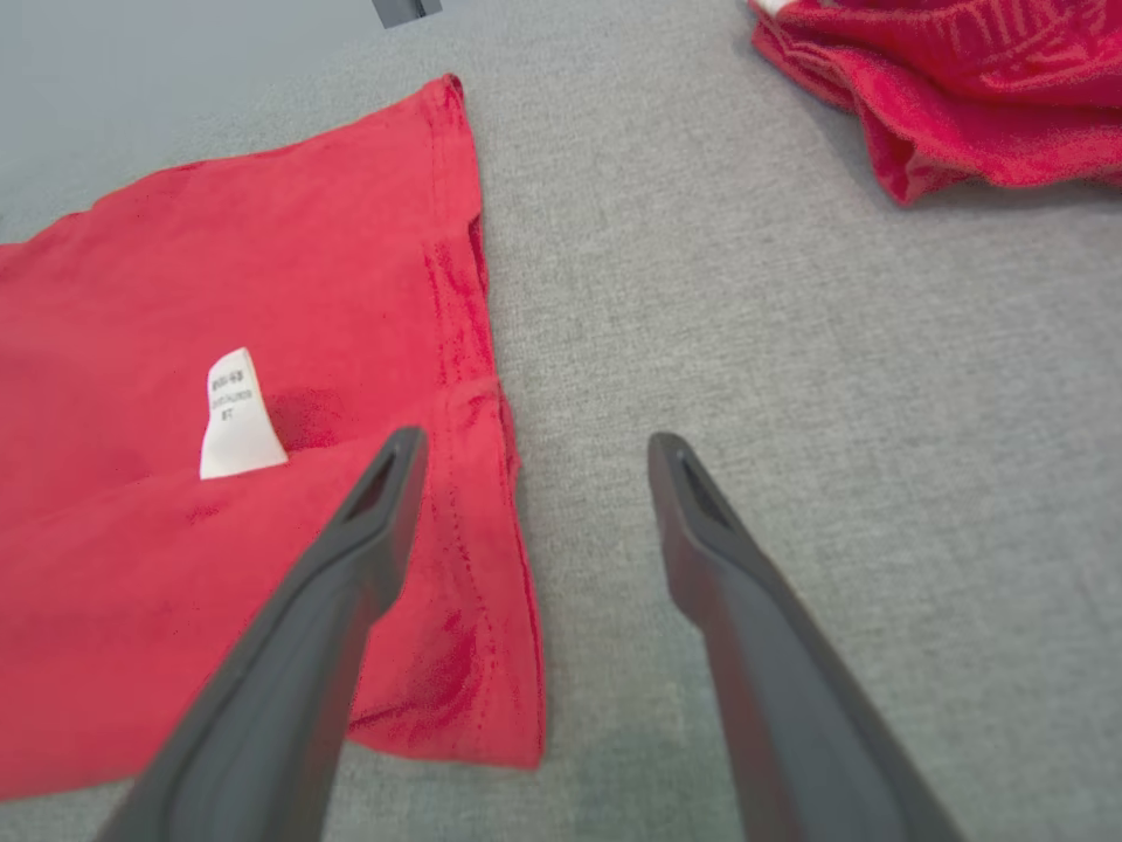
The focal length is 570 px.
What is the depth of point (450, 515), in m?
0.134
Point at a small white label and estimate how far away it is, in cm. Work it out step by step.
Location: (235, 415)
Opposite edges: (217, 361), (245, 472)
Size in pixels = √((245 − 217)² + (472 − 361)²) = 114 px
Real size ≈ 3.1 cm
Distance = focal length × real size ÷ size in pixels = 570 × 3.1 ÷ 114 = 15.5 cm
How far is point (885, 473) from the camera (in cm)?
12.6
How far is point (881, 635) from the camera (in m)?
0.112
